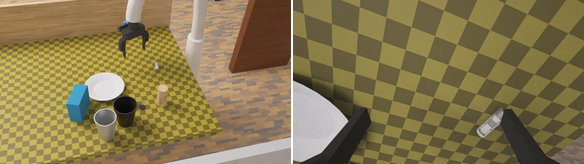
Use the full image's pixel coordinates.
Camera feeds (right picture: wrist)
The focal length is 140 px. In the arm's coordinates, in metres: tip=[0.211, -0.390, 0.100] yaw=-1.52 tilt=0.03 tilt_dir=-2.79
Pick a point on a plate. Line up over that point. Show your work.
Plate: pixel (313, 122)
Where the gripper would land: (437, 72)
Offset right in the image ≈ -0.179 m
Offset up in the image ≈ -0.079 m
Image right, in the arm's axes = (cos(yaw), sin(yaw)) = (cos(-1.52), sin(-1.52)) = (0.051, -0.999)
Image up, in the arm's axes = (-sin(yaw), cos(yaw)) = (0.999, 0.051)
Move = offset right × image right + offset up × image up = -0.179 × (0.051, -0.999) + (-0.079) × (0.999, 0.051) = (-0.088, 0.175) m
Goal = tip + move = (0.211, -0.390) + (-0.088, 0.175) = (0.123, -0.215) m
Length of the move = √((-0.088)² + 0.175²) = 0.196 m
Already lined up (within 0.02 m)? 0.196 ≥ 0.02, so no
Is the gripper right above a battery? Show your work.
Battery: pixel (491, 123)
Where the gripper would land: (437, 72)
Offset right in the image ≈ 0.072 m
Offset up in the image ≈ -0.071 m
Image right, in the arm's axes = (cos(yaw), sin(yaw)) = (cos(-1.52), sin(-1.52)) = (0.051, -0.999)
Image up, in the arm's axes = (-sin(yaw), cos(yaw)) = (0.999, 0.051)
Move = offset right × image right + offset up × image up = 0.072 × (0.051, -0.999) + (-0.071) × (0.999, 0.051) = (-0.067, -0.076) m
Goal = tip + move = (0.211, -0.390) + (-0.067, -0.076) = (0.144, -0.466) m
Length of the move = √((-0.067)² + (-0.076)²) = 0.101 m
Lined up (within 0.02 m)? 0.101 ≥ 0.02, so no
